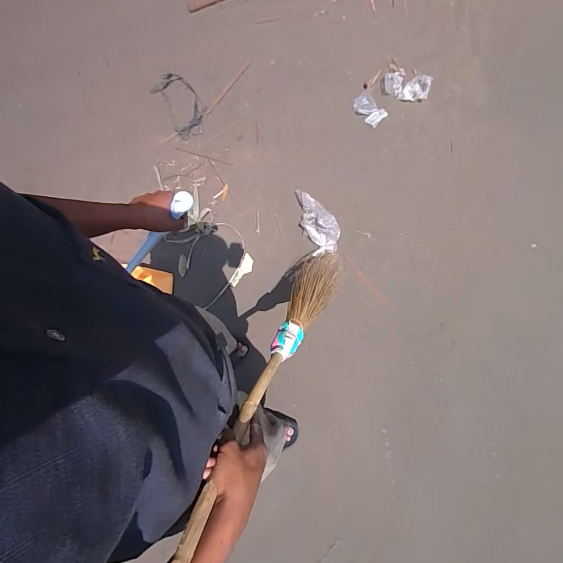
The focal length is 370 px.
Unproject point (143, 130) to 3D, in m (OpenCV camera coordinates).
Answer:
(-0.632, -0.693, 1.708)

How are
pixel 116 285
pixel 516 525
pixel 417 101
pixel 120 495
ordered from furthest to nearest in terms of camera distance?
1. pixel 417 101
2. pixel 516 525
3. pixel 116 285
4. pixel 120 495

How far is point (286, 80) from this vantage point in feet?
5.637

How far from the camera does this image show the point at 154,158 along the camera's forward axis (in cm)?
166.8

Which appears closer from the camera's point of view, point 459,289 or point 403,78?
point 459,289

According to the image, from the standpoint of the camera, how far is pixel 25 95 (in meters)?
1.790

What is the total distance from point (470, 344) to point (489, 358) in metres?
0.148

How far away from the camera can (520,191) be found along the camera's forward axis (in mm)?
1526

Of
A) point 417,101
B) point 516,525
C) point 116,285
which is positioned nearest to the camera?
point 116,285

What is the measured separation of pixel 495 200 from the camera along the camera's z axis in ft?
5.044

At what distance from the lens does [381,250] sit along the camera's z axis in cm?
155.1

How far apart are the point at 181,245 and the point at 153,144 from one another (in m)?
0.504

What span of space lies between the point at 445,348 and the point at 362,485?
1.947ft

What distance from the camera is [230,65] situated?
1737 millimetres

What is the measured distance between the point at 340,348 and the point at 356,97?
1113 mm

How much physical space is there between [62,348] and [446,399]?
1421mm

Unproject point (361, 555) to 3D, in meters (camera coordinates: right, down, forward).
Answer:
(0.286, 0.977, 1.331)

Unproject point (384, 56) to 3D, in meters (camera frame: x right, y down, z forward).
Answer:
(0.480, -1.046, 1.734)

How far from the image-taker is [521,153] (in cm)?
155.0

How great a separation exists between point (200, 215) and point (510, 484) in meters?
1.630

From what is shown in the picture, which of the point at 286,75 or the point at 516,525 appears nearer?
the point at 516,525

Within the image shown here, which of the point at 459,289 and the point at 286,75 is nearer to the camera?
the point at 459,289

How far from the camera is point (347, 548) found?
52.04 inches
